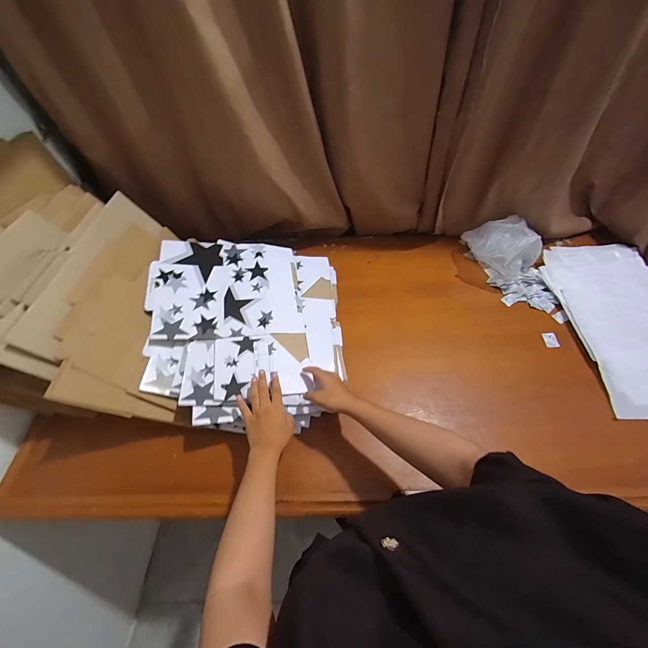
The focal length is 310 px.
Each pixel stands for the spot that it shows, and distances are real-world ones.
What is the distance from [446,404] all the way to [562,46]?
2.315 feet

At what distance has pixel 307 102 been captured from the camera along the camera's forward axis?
24.89 inches

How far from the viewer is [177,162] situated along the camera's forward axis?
77.1cm

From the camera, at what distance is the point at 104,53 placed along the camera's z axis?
58.0cm

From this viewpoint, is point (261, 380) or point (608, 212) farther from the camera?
point (608, 212)

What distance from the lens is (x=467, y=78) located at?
596 mm

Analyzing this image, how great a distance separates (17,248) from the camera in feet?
1.85

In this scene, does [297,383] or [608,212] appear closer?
[297,383]

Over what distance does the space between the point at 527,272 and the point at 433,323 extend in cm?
32.4

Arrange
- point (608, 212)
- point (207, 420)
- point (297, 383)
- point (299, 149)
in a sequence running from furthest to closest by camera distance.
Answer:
point (608, 212) → point (299, 149) → point (297, 383) → point (207, 420)

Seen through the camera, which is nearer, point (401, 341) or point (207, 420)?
point (207, 420)

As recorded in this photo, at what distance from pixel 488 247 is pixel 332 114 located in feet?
1.65

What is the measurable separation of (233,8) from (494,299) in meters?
0.82

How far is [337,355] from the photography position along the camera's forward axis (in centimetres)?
72.4

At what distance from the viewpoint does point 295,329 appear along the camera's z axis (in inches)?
28.31

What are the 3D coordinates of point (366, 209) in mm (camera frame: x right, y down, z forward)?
(128, -341, 912)

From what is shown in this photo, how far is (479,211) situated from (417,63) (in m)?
0.42

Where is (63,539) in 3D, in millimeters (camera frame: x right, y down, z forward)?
(-803, 663, 939)

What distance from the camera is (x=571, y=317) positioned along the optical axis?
29.03 inches

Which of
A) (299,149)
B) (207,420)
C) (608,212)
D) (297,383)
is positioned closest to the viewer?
(207,420)

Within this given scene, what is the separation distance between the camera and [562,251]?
84.9cm

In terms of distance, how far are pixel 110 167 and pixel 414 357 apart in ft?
2.95

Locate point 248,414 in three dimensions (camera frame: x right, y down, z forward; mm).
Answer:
(-140, 167, 564)
